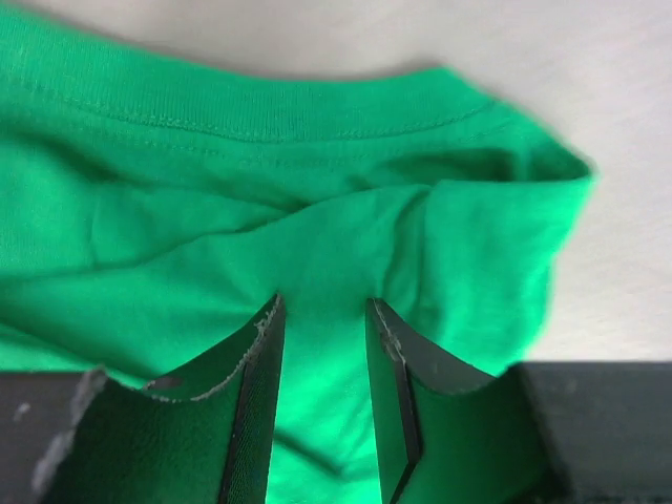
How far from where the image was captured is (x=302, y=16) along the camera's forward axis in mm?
117

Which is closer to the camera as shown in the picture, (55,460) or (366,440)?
(55,460)

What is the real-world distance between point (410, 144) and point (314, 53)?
41mm

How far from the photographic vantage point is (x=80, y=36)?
0.363 ft

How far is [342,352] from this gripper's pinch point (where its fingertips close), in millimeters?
20

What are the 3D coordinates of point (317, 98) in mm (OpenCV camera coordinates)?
(-6, -49, 128)

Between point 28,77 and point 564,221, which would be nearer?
point 28,77

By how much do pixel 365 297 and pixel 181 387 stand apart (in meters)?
0.09

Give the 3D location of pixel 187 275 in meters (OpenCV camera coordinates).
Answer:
(-0.050, 0.007, 0.137)

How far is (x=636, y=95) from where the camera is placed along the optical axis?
14.8cm

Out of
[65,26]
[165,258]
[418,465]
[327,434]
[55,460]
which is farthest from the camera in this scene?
[327,434]

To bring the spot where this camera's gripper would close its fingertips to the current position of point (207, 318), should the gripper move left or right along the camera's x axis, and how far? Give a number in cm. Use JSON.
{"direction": "left", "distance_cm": 4.2}

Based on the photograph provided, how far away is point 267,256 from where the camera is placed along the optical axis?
0.455 feet

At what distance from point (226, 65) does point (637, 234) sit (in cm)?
17.7

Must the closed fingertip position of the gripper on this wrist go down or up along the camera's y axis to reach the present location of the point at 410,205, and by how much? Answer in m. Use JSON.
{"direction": "up", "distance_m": 0.035}

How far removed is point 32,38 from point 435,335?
0.15 metres

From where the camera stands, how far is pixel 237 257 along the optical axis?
0.451ft

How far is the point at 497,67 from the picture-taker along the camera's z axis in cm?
13.4

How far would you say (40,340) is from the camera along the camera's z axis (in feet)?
0.46

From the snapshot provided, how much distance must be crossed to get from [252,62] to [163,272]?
72 millimetres

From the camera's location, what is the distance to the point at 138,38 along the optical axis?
0.11 metres

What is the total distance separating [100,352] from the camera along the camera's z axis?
0.14m

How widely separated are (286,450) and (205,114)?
13.3cm

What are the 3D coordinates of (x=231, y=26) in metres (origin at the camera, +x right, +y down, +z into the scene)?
(-0.030, -0.064, 0.115)

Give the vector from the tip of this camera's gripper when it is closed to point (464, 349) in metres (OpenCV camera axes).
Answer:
(0.052, 0.018, 0.006)

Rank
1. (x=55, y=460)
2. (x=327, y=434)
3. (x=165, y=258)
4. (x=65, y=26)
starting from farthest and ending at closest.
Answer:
(x=327, y=434) → (x=165, y=258) → (x=65, y=26) → (x=55, y=460)
